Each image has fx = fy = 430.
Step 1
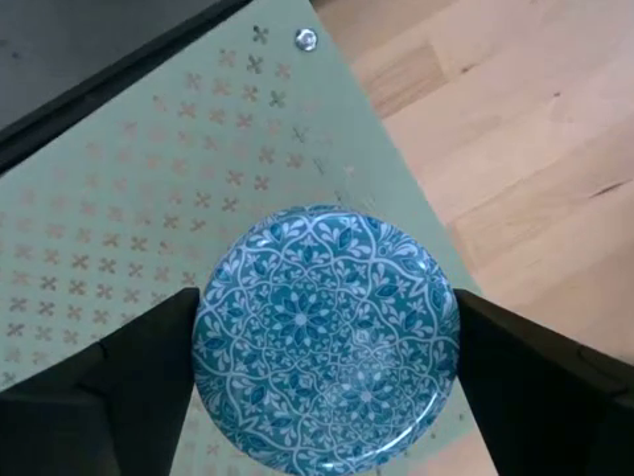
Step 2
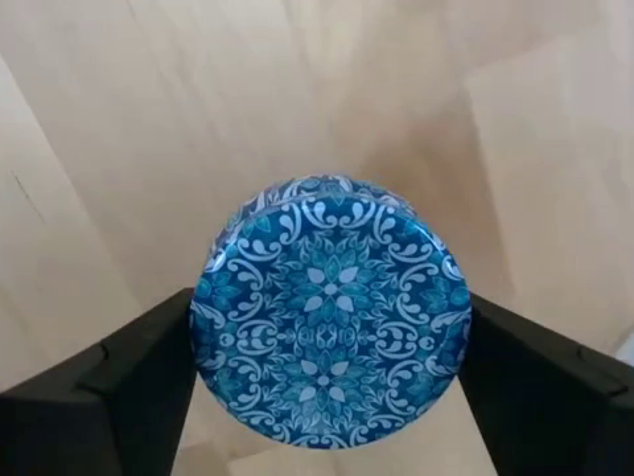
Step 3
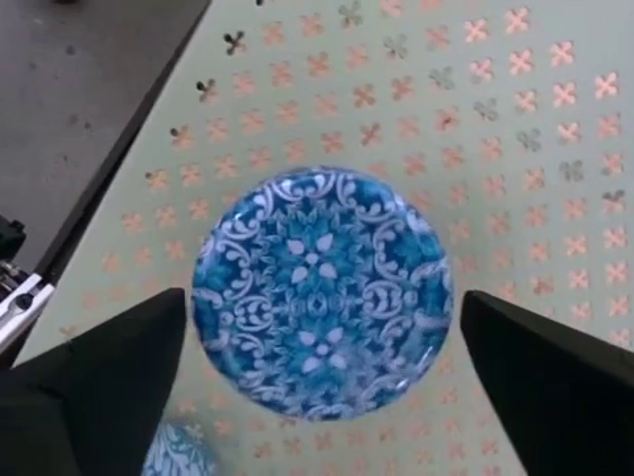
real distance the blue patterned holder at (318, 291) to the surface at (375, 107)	6.2 cm
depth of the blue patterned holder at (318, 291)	9.6 cm
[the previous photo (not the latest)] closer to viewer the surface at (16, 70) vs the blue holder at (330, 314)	the blue holder at (330, 314)
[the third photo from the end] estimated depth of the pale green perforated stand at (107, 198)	16.7 cm
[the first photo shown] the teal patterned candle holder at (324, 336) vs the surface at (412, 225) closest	the teal patterned candle holder at (324, 336)
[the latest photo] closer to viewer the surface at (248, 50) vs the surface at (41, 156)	the surface at (248, 50)
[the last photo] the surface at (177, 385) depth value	14.7 cm
